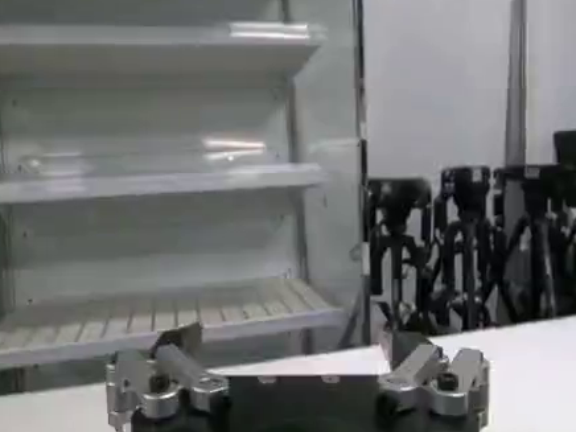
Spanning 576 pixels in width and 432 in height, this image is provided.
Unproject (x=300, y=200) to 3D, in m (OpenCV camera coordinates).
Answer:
(0.039, -0.052, 1.459)

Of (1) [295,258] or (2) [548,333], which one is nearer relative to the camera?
(2) [548,333]

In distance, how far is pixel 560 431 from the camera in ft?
1.618

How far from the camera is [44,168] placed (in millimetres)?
1263

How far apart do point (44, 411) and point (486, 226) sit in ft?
4.410

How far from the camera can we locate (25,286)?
1.248 meters

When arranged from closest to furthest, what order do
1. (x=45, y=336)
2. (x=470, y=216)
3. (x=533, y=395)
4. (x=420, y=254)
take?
1. (x=533, y=395)
2. (x=45, y=336)
3. (x=420, y=254)
4. (x=470, y=216)

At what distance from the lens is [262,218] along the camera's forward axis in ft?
4.723

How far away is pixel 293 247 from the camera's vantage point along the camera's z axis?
4.813ft

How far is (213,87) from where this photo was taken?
4.602 ft

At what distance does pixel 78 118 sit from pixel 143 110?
0.192m

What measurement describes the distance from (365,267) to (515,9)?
5.027ft

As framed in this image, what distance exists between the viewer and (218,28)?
1.062 meters

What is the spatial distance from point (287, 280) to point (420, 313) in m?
0.432

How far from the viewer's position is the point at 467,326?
137.9cm

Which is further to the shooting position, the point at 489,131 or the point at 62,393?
the point at 489,131

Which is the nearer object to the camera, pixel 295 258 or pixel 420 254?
pixel 420 254

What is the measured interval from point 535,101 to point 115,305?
6.286 feet

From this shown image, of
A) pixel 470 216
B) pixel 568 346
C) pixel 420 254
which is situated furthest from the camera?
pixel 470 216

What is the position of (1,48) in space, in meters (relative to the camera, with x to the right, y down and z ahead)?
(-0.652, -0.383, 0.962)

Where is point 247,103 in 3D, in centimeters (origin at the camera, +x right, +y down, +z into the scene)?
(-13.5, -36.8, 143.9)

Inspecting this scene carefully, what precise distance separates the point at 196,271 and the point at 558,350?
0.997 m

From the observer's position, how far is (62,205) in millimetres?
1269
